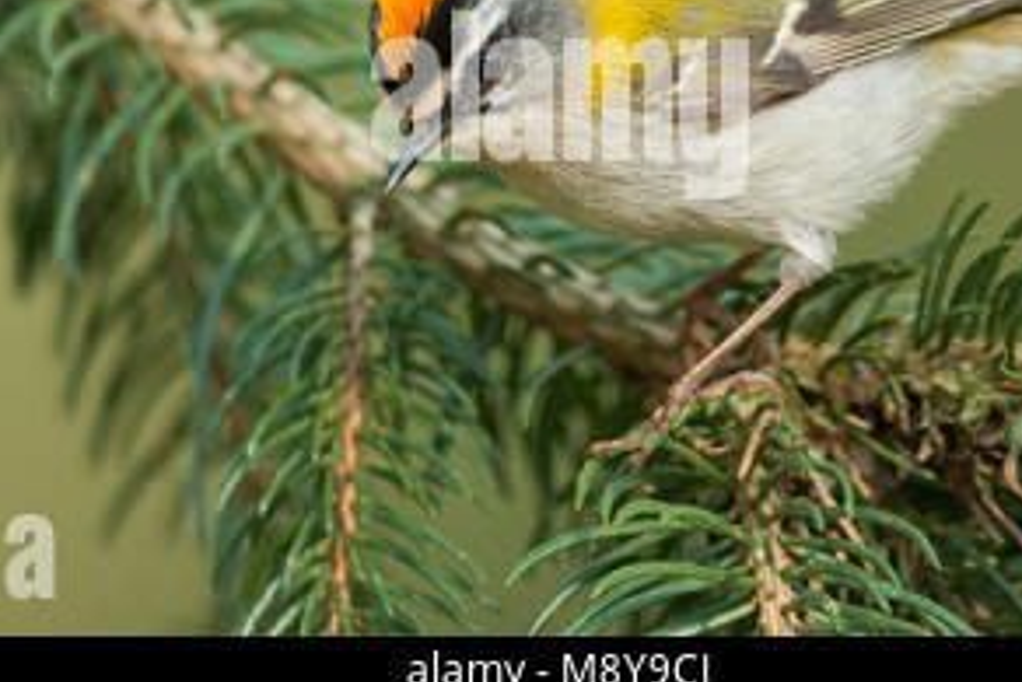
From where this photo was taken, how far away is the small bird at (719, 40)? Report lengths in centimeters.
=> 26.8 cm or so.
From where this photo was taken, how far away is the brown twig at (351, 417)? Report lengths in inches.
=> 8.5 in, roughly.
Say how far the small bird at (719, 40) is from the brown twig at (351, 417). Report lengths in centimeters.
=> Roughly 7.2 cm in a straight line.
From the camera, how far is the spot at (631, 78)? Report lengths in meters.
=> It's roughly 0.257 m from the lens.
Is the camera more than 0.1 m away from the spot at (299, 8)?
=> Yes.
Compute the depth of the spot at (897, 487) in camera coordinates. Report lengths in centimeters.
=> The depth is 21.3 cm.
